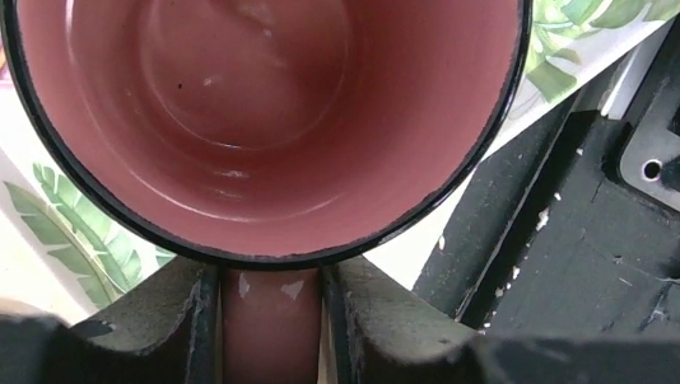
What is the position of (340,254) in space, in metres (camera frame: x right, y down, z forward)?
(0.000, 0.011, 0.095)

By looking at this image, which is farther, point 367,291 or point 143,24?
point 143,24

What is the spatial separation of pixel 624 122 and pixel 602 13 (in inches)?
1.78

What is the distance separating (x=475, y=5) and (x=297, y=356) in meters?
0.07

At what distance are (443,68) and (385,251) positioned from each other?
5.04 inches

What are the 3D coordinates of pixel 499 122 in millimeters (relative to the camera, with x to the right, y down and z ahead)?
(26, -12, 95)

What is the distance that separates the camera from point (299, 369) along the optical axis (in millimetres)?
112

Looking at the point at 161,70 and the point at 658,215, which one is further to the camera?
the point at 658,215

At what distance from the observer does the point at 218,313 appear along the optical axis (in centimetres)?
9.8

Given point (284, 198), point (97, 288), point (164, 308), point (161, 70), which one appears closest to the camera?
point (164, 308)

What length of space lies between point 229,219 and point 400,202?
0.105 feet

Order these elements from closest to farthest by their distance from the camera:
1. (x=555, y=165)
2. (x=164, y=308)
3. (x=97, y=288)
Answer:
(x=164, y=308) → (x=97, y=288) → (x=555, y=165)

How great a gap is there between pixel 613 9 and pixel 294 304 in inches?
7.53

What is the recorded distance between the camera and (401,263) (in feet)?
0.76

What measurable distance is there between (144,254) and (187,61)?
0.09 m

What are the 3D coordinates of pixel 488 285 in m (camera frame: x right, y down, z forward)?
(0.060, 0.038, 0.240)

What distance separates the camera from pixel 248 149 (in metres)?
0.15

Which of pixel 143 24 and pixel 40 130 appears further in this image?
pixel 143 24

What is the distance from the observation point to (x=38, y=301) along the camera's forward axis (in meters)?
0.20

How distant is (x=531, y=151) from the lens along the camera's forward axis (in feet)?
0.79

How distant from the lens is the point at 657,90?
0.759 feet

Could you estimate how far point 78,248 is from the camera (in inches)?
7.76

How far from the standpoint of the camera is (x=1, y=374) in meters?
0.03
